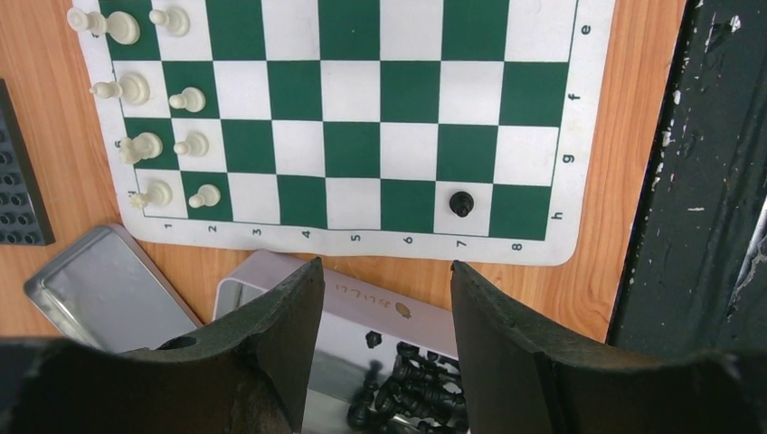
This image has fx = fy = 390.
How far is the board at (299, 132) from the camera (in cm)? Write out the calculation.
Actual size ≈ 33.4 cm
Edges: (103, 132), (593, 132)
Size in the image = 593 - 103 = 490 px
Depth = focal length * actual size / size in the image = 390 * 33.4 / 490 = 26.6 cm
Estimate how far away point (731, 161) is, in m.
0.231
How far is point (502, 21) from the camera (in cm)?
22.3
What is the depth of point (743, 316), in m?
0.256
